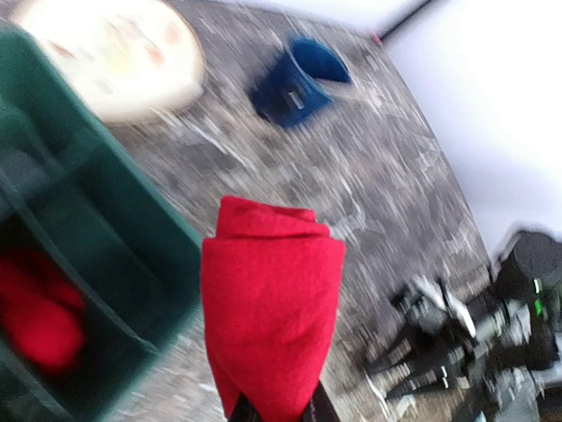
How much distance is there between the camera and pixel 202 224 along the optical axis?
0.28 m

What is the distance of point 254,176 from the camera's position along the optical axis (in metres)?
0.33

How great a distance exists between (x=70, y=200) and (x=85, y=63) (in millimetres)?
132

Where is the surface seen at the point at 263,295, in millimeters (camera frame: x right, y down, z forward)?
(-4, 19, 74)

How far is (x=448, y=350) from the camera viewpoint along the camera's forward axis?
25.7 centimetres

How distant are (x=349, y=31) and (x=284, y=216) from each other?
66.2 centimetres

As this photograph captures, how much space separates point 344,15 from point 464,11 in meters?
0.29

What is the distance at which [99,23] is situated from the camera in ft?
0.86

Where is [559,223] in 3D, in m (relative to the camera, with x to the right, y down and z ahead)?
(0.617, 0.025, 0.554)

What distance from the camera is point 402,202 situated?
18.65 inches

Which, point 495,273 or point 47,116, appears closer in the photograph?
point 47,116

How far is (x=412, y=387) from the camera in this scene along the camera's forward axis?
0.28m

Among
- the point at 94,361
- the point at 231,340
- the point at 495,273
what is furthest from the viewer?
the point at 495,273

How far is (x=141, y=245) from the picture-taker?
0.21m

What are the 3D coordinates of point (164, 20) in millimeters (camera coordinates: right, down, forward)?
(-126, -207, 305)

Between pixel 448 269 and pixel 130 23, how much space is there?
0.57 m

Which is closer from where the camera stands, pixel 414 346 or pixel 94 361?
pixel 94 361

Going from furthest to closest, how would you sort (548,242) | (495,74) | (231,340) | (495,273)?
(495,74) > (495,273) > (548,242) > (231,340)

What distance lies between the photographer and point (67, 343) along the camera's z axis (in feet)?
0.52

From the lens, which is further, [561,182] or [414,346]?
[561,182]

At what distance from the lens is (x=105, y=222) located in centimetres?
22.3

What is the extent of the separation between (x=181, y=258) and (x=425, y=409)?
381 millimetres

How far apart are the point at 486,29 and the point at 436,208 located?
44.3cm
